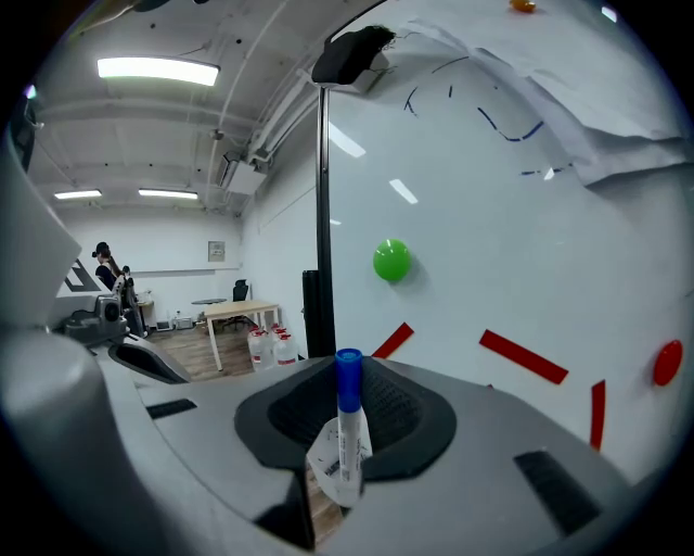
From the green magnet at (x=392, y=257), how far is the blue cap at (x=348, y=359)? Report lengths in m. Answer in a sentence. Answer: The vector from the green magnet at (x=392, y=257) to the blue cap at (x=348, y=359) has a length of 0.074 metres.
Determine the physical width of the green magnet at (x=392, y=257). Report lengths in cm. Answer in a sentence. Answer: The real-world width of the green magnet at (x=392, y=257) is close to 2.6 centimetres.
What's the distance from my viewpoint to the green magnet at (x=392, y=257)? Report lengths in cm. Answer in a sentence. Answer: From the viewpoint of this photo, the green magnet at (x=392, y=257) is 10.9 centimetres away.
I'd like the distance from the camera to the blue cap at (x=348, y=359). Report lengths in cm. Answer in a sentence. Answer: The distance from the camera to the blue cap at (x=348, y=359) is 10.0 centimetres.
